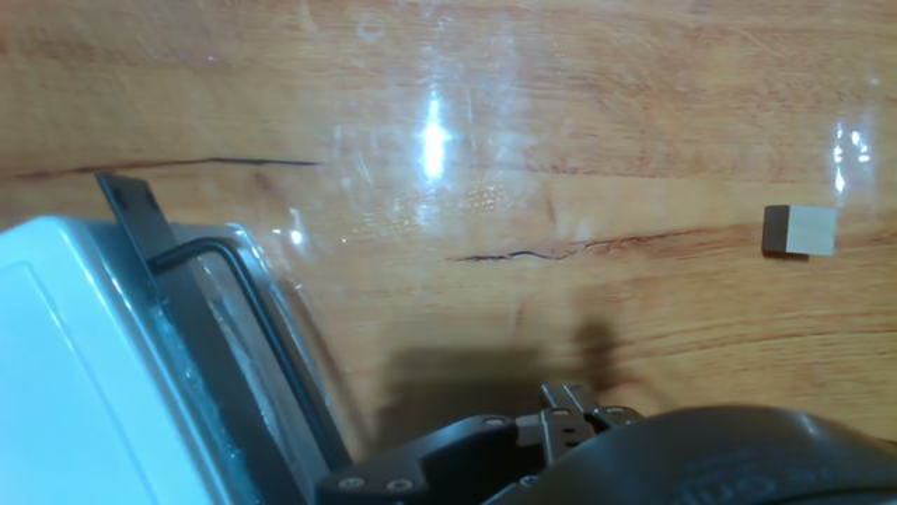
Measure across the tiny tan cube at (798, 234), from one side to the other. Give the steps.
Actual size ~ 2.9 cm
Edge pixels: (797, 254), (801, 207)
Size in pixels = sqrt((801 - 797)**2 + (254 - 207)**2) = 47 px
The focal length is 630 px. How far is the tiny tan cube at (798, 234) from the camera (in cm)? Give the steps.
Distance = focal length * actual size / size in pixels = 630 * 2.9 / 47 = 38.9 cm
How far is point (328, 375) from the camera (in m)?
0.41
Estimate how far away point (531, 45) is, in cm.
40.4
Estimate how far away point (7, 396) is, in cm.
20.0
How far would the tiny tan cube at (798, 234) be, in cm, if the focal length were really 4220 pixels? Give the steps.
Distance = focal length * actual size / size in pixels = 4220 * 2.9 / 47 = 260.4 cm
